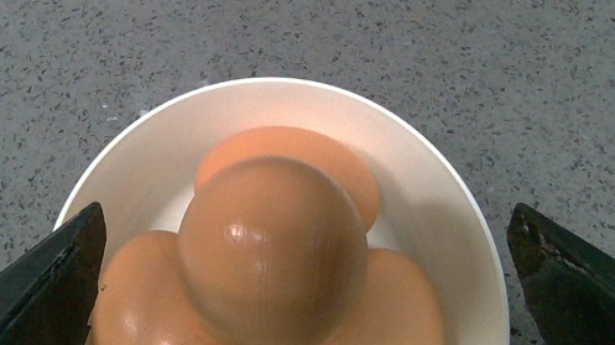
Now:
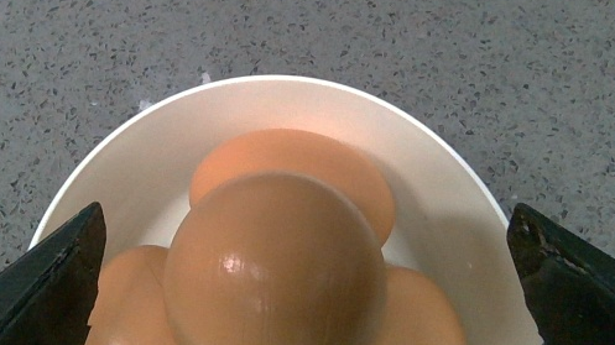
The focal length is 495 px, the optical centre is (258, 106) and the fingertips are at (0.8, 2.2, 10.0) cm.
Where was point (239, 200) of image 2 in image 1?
[241, 179]
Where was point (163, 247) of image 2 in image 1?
[171, 232]
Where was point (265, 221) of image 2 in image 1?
[264, 195]
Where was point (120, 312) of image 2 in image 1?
[133, 288]
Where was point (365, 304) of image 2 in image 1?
[349, 267]
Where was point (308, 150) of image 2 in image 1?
[301, 143]
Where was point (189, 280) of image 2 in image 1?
[199, 246]
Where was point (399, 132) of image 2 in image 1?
[384, 130]
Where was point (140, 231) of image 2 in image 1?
[149, 219]
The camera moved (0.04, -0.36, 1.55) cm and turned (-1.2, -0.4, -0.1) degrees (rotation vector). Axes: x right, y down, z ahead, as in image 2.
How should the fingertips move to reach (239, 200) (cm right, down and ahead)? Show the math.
In image 1: (241, 179)
Lens distortion: small
With the camera's turn undone = (241, 179) rotated by (1.2, 0.4, 0.1) degrees = (244, 168)
Shift in y = 168 - 200 = -32 px
Pixels from centre = 168 - 106 = 62 px
Depth = (focal length × move down - pixels from centre × move ahead) / shift = (495 × (-0.36) - 62 × 1.55) / (-32) = (-178.2 - 96.1) / (-32) = -274.3 / (-32) = 8.6 cm
Right of the camera = (x - centre x) × depth / focal length = (239 - 258) × 8.6 / 495 = -0.3 cm
Down from the camera = (y - centre y) × depth / focal length = (200 - 106) × 8.6 / 495 = 1.6 cm
Offset = (right, down, depth) - fingertips = (-0.3, 1.6, 8.6) - (0.8, 2.2, 10.0) = (-1.1, -0.6, -1.4) cm
Would closing now pinch that exact spot? maybe
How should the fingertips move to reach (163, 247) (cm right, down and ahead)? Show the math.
In image 1: (171, 232)
Lens distortion: small
With the camera's turn undone = (171, 232) rotated by (1.2, 0.4, 0.1) degrees = (175, 221)
Shift in y = 221 - 247 = -26 px
Pixels from centre = 221 - 106 = 115 px
Depth = (focal length × move down - pixels from centre × move ahead) / shift = (495 × (-0.36) - 115 × 1.55) / (-26) = (-178.2 - 178.25) / (-26) = -356.45 / (-26) = 13.7 cm
Right of the camera = (x - centre x) × depth / focal length = (163 - 258) × 13.7 / 495 = -2.6 cm
Down from the camera = (y - centre y) × depth / focal length = (247 - 106) × 13.7 / 495 = 3.9 cm
Offset = (right, down, depth) - fingertips = (-2.6, 3.9, 13.7) - (0.8, 2.2, 10.0) = (-3.4, 1.7, 3.7) cm
Would closing now pinch that exact spot? no
